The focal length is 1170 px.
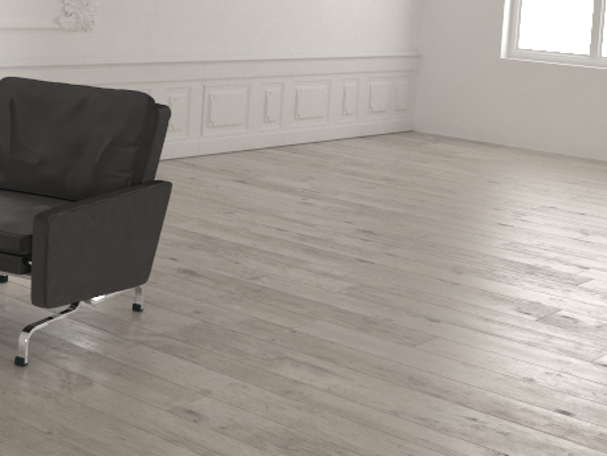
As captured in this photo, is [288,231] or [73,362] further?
[288,231]

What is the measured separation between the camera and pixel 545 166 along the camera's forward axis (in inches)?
404

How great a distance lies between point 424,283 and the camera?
6.06 m

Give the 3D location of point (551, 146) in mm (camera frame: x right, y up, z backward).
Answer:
(2294, 771, -11154)

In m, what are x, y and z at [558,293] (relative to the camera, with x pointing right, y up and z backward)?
(1.26, -0.31, -6.08)

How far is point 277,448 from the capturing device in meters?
3.86

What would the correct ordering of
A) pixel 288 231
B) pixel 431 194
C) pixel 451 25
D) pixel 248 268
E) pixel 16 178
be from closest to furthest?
pixel 16 178 < pixel 248 268 < pixel 288 231 < pixel 431 194 < pixel 451 25

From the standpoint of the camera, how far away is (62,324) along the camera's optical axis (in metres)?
4.89

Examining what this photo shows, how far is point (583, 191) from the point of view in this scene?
9.15m

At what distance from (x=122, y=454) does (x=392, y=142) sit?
7618 millimetres

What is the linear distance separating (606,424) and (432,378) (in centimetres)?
65

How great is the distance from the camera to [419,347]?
501 centimetres

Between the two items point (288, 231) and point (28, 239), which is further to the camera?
point (288, 231)

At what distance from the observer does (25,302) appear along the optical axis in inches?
202

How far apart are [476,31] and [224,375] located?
764 cm

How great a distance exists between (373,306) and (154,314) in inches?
41.2

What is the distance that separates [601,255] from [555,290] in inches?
40.0

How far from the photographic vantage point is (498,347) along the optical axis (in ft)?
16.8

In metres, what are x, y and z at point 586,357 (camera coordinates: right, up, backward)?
(1.16, -0.52, -5.10)

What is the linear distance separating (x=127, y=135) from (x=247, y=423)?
1.44 meters

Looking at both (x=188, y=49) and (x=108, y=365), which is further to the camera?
(x=188, y=49)

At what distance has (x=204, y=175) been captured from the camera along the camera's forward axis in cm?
856

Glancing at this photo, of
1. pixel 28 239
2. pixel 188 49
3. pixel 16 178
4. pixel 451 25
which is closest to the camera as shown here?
pixel 28 239
